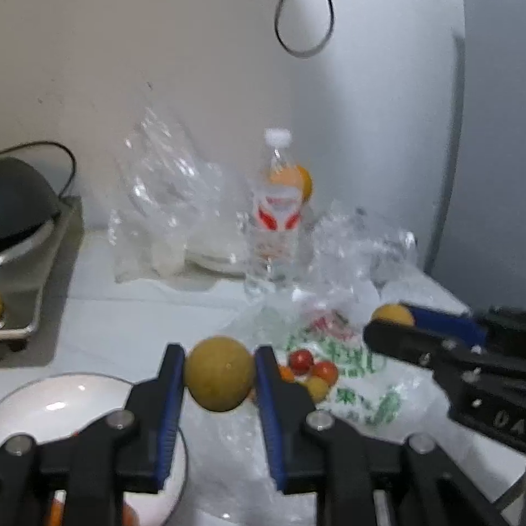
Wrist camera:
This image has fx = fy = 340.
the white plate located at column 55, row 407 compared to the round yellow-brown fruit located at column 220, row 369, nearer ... the round yellow-brown fruit
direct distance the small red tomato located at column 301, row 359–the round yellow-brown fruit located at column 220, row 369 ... 245 millimeters
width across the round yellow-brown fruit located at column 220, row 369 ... 24 millimeters
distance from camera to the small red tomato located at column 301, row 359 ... 329 millimeters
